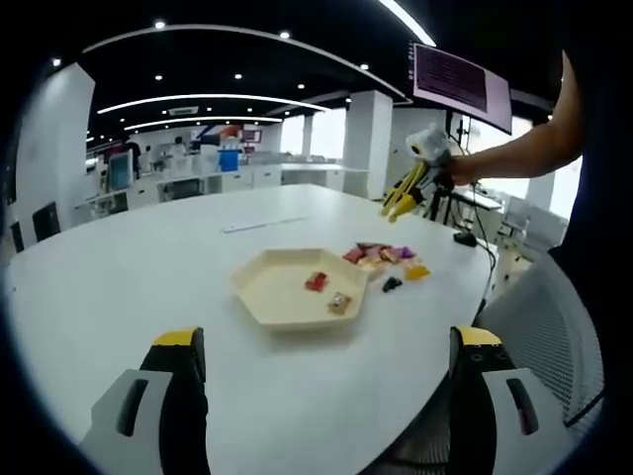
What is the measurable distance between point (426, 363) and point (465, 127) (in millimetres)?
1936

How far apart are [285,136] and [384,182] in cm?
315.9

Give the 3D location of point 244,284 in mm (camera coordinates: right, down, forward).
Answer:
(-130, 71, 317)

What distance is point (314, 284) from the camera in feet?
1.120

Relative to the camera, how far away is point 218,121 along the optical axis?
531.1 centimetres

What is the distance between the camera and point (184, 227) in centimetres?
55.8

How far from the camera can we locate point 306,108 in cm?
510.5

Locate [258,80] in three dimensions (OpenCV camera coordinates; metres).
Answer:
(-1.511, -3.635, 3.552)

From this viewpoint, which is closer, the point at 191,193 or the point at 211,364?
the point at 211,364

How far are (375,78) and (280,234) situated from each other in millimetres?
4038

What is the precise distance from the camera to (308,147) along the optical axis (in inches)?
214.86

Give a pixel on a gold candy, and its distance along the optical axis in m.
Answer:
[339, 302], 0.300 m

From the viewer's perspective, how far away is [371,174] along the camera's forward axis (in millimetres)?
4251

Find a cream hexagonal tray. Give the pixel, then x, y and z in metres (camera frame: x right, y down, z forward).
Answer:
(275, 293), at (-0.079, 0.084, 0.319)

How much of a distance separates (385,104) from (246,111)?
4.322 metres

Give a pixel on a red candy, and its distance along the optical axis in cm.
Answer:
(316, 281), 34.7 cm

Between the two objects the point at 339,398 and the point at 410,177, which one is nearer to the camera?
the point at 339,398

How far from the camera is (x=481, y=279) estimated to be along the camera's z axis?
396 millimetres

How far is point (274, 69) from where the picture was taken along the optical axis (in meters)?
3.084

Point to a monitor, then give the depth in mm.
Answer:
(462, 87), 610 mm

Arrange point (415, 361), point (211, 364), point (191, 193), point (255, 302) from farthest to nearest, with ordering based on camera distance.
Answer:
point (191, 193), point (255, 302), point (415, 361), point (211, 364)
